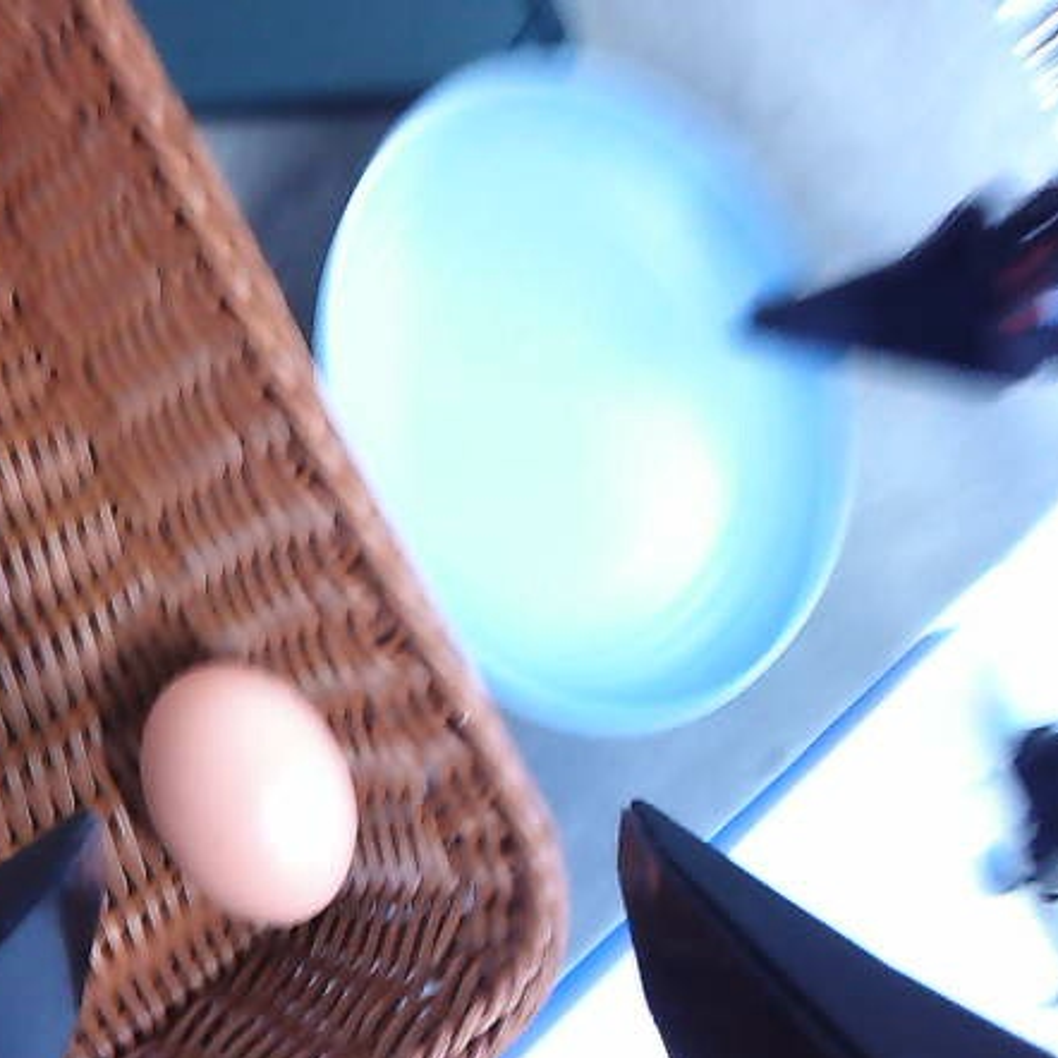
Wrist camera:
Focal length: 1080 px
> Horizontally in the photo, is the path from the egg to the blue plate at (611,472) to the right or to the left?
right
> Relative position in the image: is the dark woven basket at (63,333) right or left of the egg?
left
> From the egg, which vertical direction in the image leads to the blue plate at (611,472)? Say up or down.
up
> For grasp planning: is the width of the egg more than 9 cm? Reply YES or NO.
NO
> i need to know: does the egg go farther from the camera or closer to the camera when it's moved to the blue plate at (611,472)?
farther
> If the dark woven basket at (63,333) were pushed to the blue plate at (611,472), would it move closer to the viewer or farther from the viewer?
farther
